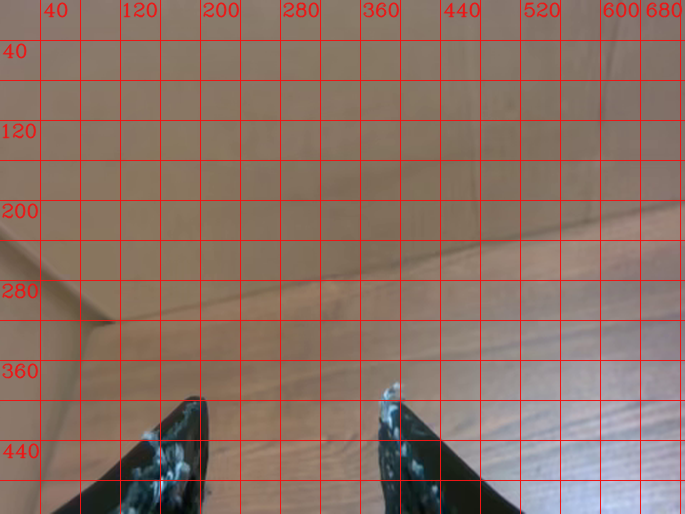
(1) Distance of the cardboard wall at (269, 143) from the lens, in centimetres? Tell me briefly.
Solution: That's 56.3 cm.
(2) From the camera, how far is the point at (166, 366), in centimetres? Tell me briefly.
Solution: Close to 75.5 cm.
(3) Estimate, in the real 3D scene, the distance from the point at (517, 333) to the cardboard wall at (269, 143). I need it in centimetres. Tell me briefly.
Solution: They're about 40.1 cm apart.
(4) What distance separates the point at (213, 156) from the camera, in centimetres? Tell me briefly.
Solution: Maybe 57.3 cm.
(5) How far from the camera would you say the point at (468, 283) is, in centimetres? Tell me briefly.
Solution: It's roughly 69.0 cm from the lens.
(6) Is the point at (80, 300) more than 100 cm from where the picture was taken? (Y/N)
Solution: N.
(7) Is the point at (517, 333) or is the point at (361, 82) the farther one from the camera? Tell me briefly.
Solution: The point at (517, 333), by depth.
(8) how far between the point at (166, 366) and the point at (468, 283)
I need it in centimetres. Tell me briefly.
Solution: ~50.3 cm
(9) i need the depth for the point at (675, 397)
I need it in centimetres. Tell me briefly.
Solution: Maybe 53.2 cm.
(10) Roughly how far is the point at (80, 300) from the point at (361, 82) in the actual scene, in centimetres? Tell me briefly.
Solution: ~64.3 cm
